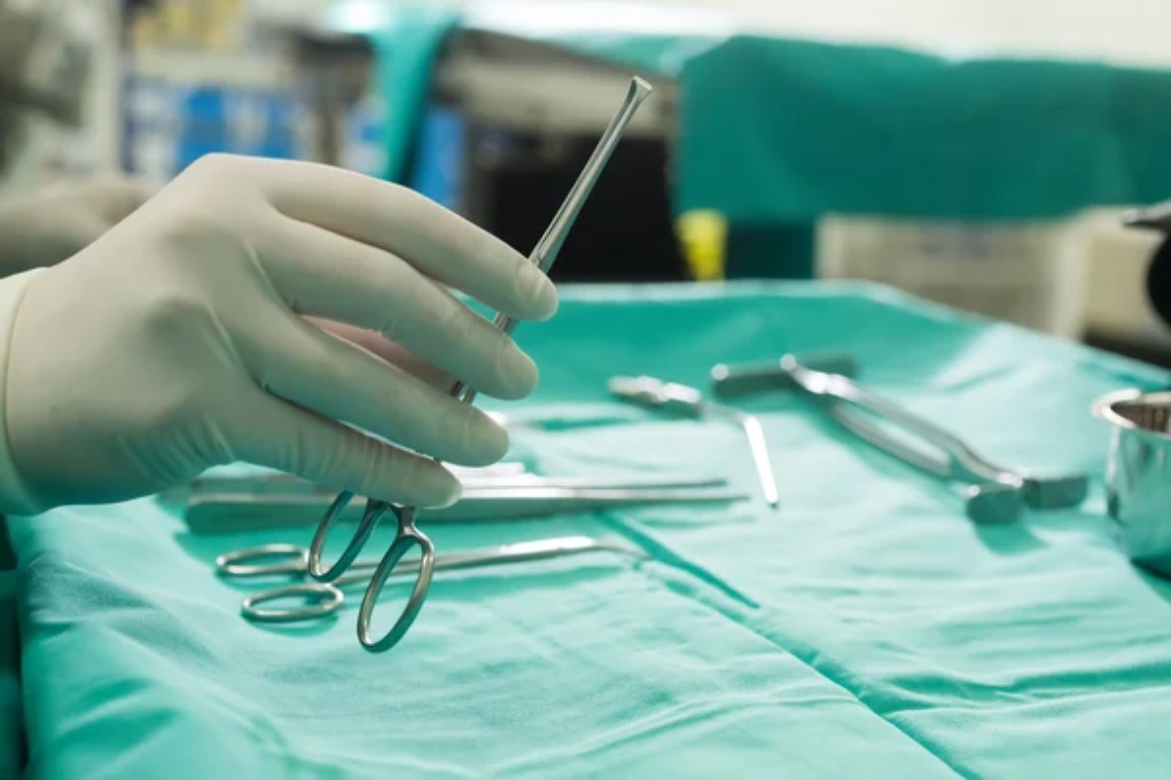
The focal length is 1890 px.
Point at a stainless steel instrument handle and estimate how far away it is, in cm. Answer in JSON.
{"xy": [902, 420], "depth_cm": 80.7}
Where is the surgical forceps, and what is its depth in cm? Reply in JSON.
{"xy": [465, 394], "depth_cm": 59.0}
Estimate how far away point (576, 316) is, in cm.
99.3
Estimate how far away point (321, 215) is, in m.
0.566
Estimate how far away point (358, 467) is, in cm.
56.4
